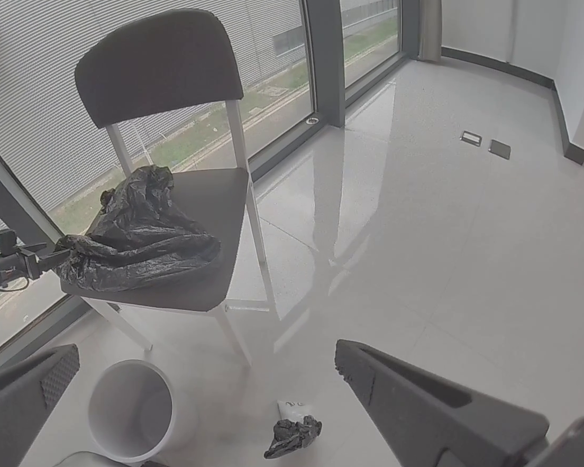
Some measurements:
[request] Straight-line distance, the spot at column 207, row 90 to the spot at column 328, row 88? (in meters)
[reply] 1.089
[request] how far behind the spot at column 154, row 240, depth-wise, is the spot at column 250, row 266? (in meters)
[reply] 0.542
[request] How far are the spot at column 154, row 240 and the spot at column 58, row 229 from each other? (in meters)
[reply] 0.567
[request] From where this photo was taken, how far away is the spot at column 328, row 88? (in meters)
[reply] 1.400
[request] I want to know how far the spot at column 348, row 397 is from the spot at column 223, row 179. (in meters)
[reply] 0.651
[request] Work out which of the spot at column 207, row 90 and the spot at column 58, row 229 is closer to the camera.
[reply] spot at column 207, row 90
[request] Depth to the spot at column 348, row 397, please. (in meters)
[reply] 0.700
[request] From this vantage point, how far off is the spot at column 223, row 179? (in meters)
[reply] 0.611
